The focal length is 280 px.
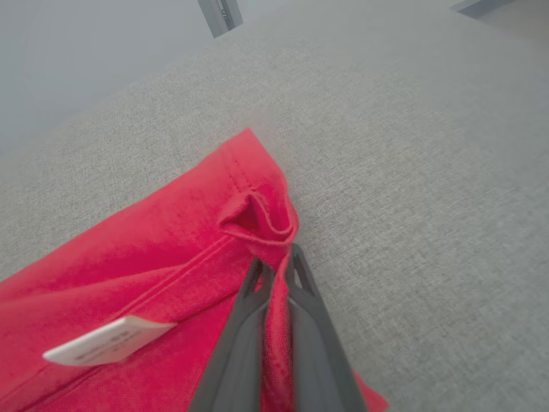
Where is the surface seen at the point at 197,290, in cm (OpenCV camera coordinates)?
(-3.3, 3.6, 11.8)

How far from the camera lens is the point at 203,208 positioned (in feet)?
0.439

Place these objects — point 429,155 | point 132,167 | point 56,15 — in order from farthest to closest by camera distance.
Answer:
point 56,15, point 132,167, point 429,155

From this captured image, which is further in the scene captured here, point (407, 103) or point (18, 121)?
point (18, 121)

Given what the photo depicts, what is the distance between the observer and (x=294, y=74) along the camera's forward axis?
0.640 ft

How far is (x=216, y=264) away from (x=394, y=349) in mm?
76

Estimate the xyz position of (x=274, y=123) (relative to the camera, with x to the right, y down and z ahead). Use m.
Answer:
(0.000, -0.048, 0.170)

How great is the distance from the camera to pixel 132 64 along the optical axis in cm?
50.4

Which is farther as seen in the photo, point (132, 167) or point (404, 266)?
point (132, 167)

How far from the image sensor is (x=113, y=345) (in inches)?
4.11

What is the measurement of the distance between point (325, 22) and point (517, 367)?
0.807 ft

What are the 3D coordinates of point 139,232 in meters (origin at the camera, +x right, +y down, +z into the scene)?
(-0.064, 0.013, 0.134)

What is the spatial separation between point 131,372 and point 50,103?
561 mm

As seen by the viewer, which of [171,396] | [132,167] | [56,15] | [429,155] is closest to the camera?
[171,396]

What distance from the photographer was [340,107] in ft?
0.543

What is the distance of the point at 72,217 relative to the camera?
16.5 centimetres

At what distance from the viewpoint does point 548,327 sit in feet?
0.291

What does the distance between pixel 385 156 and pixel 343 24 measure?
0.455ft

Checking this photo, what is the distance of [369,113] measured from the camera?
158mm

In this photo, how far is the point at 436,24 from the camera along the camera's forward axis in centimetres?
19.4

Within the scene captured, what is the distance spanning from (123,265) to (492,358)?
0.152 metres

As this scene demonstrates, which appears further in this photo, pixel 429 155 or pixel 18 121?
pixel 18 121

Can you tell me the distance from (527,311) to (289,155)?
11.8 centimetres
